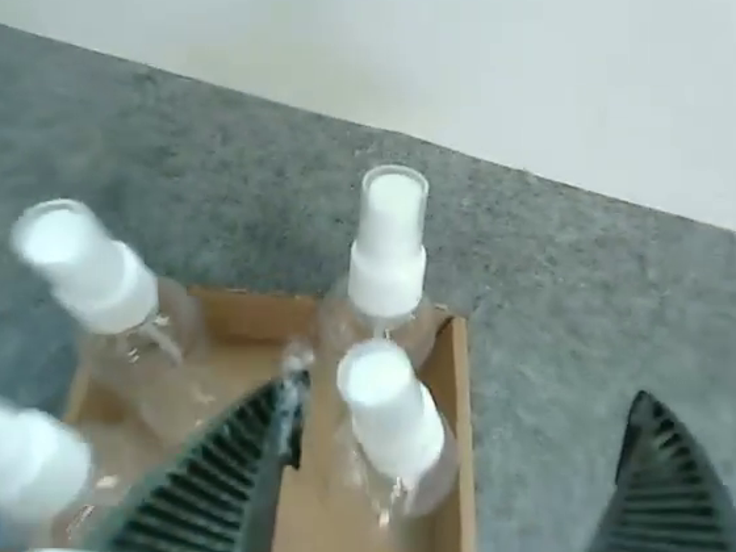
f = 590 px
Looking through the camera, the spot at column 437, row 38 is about 29.4 centimetres away.
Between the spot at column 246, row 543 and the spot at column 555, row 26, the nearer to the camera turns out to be the spot at column 246, row 543.
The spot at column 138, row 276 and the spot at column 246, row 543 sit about 9.5 centimetres from each other.
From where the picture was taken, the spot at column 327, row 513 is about 25.0 centimetres away.
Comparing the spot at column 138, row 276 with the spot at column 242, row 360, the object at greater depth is the spot at column 242, row 360.
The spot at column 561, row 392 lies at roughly 28.4 centimetres from the camera.
